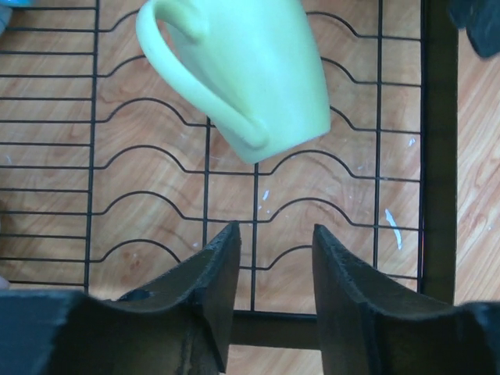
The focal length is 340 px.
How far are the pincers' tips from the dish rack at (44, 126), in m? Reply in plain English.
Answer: About 0.245 meters from the dish rack.
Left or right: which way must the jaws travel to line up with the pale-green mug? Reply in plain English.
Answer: Should be left.
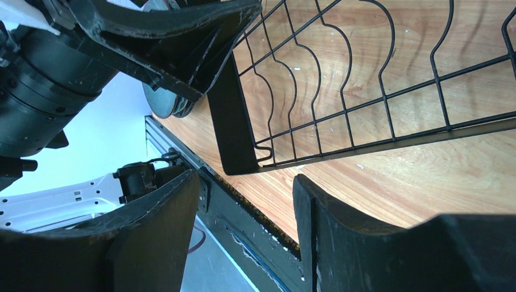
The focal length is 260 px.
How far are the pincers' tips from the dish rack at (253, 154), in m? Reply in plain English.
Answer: About 0.190 meters from the dish rack.
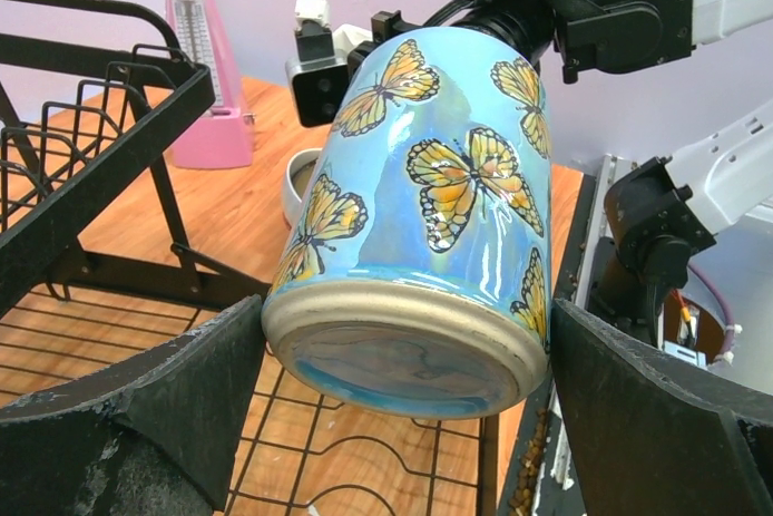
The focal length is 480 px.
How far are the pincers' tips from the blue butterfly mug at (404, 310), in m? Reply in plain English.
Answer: About 0.038 meters from the blue butterfly mug.
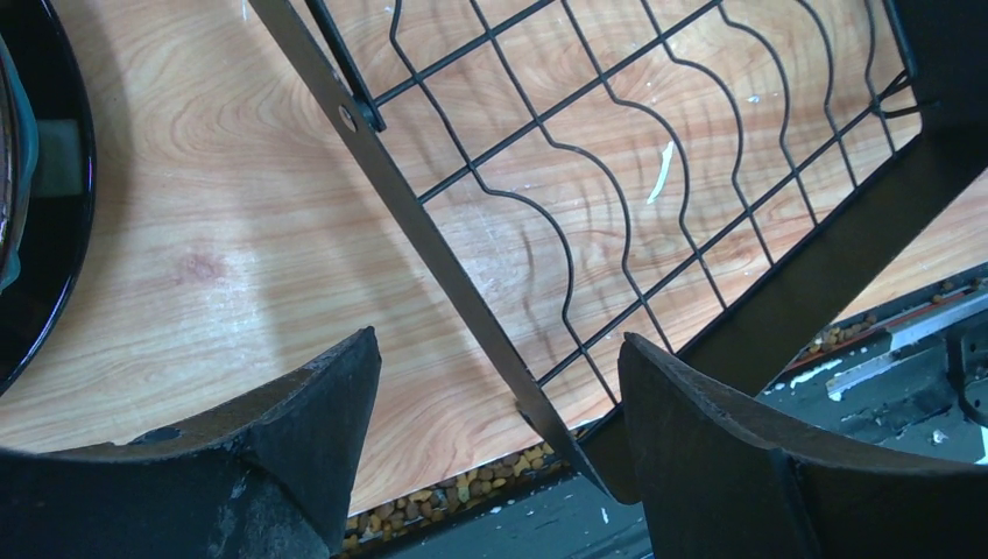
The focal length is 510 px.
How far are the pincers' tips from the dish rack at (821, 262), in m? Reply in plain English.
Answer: About 0.179 meters from the dish rack.
